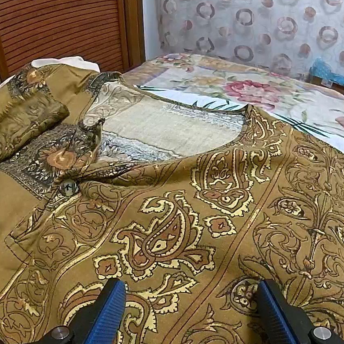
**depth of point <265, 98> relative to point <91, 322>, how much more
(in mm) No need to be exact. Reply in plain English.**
Roughly 830 millimetres.

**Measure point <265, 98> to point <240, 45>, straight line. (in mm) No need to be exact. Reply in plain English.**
1082 millimetres or so.

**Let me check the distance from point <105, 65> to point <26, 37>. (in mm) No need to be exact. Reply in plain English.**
The distance is about 451 millimetres.

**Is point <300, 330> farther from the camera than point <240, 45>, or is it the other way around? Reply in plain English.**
Point <240, 45> is the more distant one.

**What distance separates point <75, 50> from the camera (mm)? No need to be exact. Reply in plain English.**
It's about 909 millimetres away.

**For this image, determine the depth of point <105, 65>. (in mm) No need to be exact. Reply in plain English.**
1095 millimetres, roughly.

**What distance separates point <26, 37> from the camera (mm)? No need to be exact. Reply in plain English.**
Maybe 685 millimetres.

